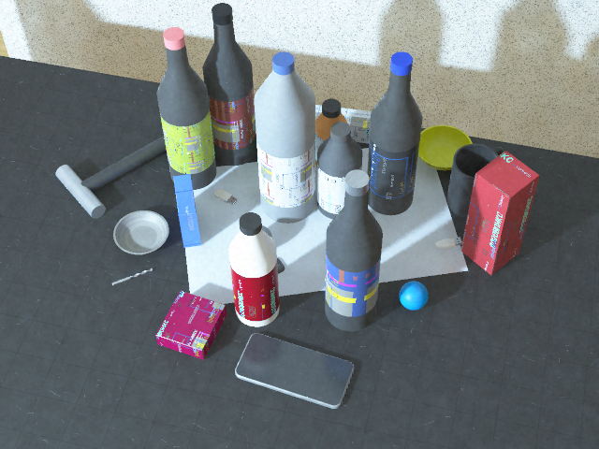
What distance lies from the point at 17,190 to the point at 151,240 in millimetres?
253

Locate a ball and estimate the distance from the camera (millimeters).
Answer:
(414, 296), 1488 millimeters

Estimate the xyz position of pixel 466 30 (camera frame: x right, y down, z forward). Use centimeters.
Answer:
(31.5, -36.6, 192.7)

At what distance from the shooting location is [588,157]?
5.573ft

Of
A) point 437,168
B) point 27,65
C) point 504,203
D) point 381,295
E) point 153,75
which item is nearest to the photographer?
point 504,203

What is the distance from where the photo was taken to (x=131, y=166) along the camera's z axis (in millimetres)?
1675

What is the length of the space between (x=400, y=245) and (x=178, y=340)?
1.243 ft

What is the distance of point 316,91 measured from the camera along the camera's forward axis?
2.152 meters

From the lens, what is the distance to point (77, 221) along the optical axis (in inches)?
64.15

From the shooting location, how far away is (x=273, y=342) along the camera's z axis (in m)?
1.478

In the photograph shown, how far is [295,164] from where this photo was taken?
59.52 inches

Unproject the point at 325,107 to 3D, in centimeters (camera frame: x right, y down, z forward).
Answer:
(4.0, -18.3, 159.1)

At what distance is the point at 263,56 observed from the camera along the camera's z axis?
6.926 ft

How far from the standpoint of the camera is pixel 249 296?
144.3 centimetres

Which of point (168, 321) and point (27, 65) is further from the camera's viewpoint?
point (27, 65)

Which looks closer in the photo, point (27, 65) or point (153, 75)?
point (27, 65)

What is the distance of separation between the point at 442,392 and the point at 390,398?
0.240ft

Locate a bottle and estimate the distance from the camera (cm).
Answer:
(229, 93), 156.3 cm

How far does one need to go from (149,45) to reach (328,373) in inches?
39.39
